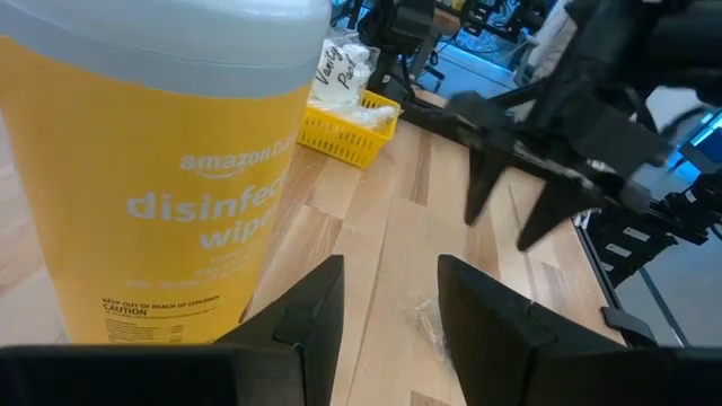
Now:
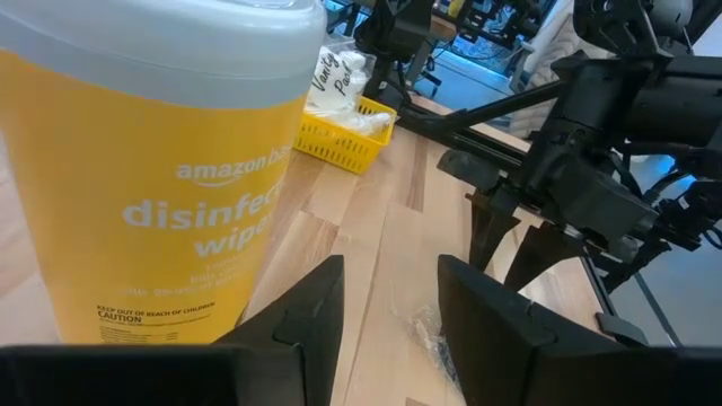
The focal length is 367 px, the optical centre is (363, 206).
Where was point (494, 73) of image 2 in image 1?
[499, 68]
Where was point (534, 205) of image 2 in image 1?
moved
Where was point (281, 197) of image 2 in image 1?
[285, 192]
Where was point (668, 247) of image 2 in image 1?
[674, 241]
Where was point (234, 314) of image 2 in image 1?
[238, 308]
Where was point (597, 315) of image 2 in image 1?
[602, 309]
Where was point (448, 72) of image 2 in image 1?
[452, 67]
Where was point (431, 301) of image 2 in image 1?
[436, 295]
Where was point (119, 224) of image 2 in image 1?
[123, 217]
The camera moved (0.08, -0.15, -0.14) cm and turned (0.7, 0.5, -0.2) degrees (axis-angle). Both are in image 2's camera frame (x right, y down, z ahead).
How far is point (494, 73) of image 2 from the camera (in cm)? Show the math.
Same point in image 1: (499, 68)
Lens distortion: small
Without the rotation = (499, 68) rotated by (-0.7, -0.5, 0.2) degrees = (495, 74)
Disparity in x = 495 - 494 = 1 px, too small to triangulate
Estimated depth ~ 388.4 cm
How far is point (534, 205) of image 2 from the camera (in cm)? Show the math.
Same point in image 1: it moved, so can't triangulate
Estimated depth ~ 30.2 cm
